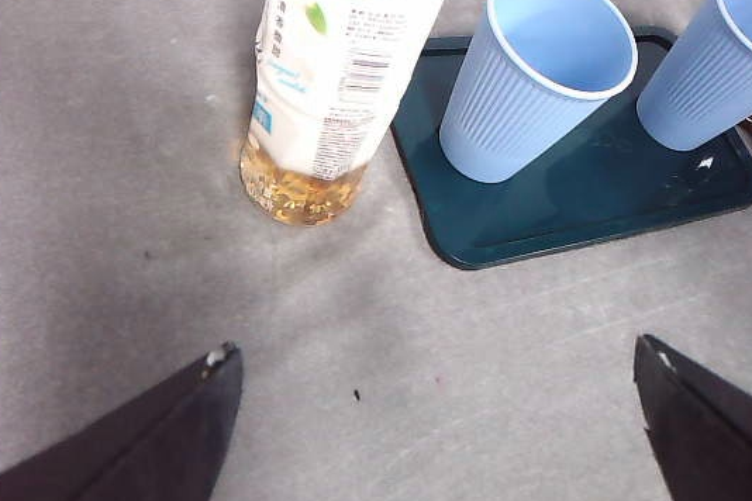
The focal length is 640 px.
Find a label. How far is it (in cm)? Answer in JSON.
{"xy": [337, 48], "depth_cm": 22.0}
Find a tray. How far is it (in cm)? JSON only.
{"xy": [606, 183], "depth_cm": 41.4}
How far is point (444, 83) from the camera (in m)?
0.410
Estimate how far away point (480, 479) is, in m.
0.309
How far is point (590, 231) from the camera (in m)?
0.389
